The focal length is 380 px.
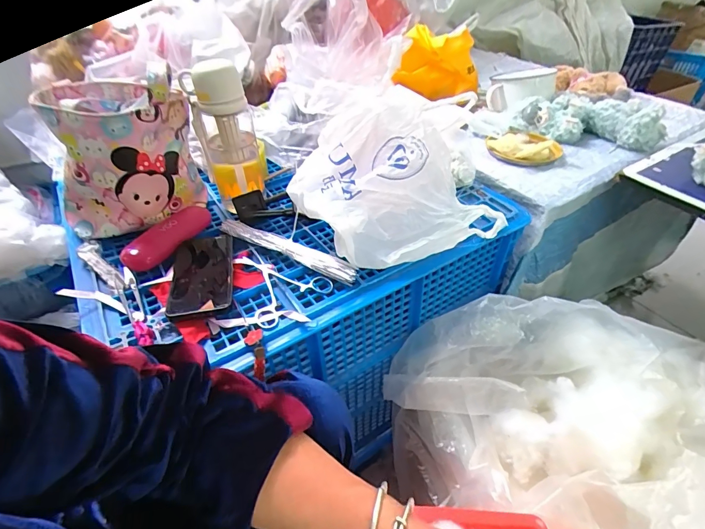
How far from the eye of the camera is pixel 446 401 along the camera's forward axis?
0.537m

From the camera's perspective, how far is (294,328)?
46.1 centimetres

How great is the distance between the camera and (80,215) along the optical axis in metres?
0.583

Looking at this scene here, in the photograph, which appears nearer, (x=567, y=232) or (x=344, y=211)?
(x=344, y=211)

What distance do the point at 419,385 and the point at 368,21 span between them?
54.0cm

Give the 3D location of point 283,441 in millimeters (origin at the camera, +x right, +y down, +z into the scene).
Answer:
(-54, 138, 295)

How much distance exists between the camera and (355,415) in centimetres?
69.8

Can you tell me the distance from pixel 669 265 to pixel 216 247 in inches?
52.92

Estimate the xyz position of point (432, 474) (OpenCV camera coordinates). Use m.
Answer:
(0.115, 0.303, 0.547)

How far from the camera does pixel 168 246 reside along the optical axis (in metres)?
0.545

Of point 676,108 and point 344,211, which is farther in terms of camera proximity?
point 676,108

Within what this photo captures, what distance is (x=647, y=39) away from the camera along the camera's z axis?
138.6 cm

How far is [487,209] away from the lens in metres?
0.547

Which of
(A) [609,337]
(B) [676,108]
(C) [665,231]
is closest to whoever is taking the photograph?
(A) [609,337]

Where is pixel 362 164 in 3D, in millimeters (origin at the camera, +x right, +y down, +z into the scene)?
(14, -143, 539)

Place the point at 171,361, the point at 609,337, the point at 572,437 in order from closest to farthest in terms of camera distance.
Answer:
the point at 171,361
the point at 572,437
the point at 609,337

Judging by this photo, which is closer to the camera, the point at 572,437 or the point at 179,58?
the point at 572,437

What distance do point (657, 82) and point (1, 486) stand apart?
220.3 centimetres

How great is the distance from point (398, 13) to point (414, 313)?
853 millimetres

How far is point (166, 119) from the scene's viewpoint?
21.55 inches

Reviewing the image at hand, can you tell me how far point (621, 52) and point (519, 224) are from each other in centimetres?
121.5

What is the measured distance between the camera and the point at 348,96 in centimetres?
59.2

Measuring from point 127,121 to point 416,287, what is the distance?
454mm
